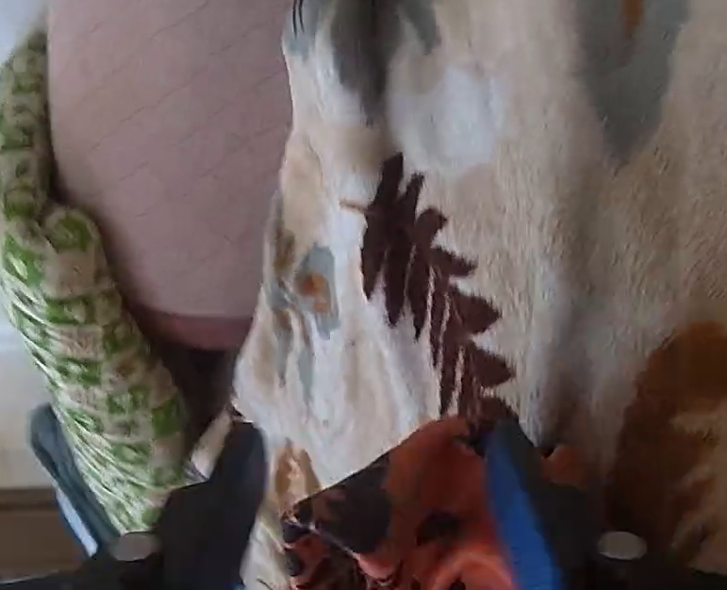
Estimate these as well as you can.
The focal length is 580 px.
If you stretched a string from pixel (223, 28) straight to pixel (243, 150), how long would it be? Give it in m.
About 0.097 m, straight-line.
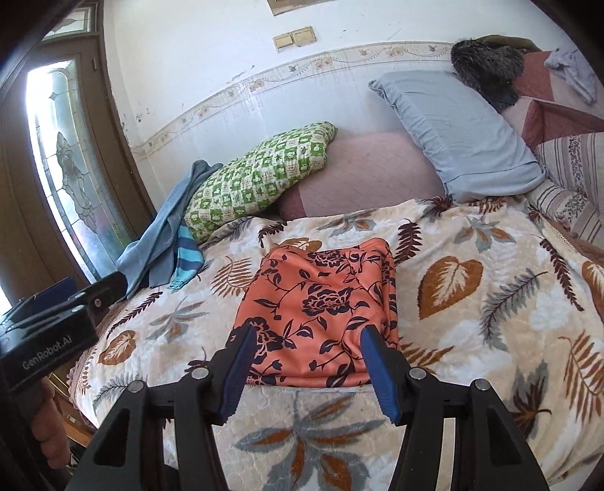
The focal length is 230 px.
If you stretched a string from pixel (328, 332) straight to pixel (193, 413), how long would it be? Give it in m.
About 0.224 m, straight-line.
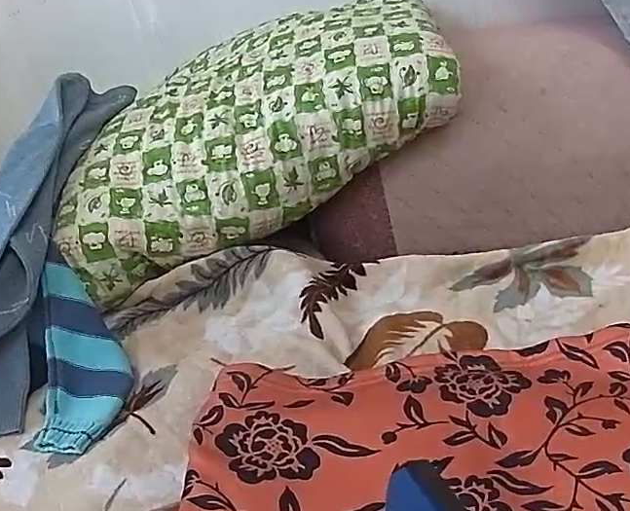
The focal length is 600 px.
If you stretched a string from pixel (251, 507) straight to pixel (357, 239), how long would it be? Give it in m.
About 0.429 m, straight-line.
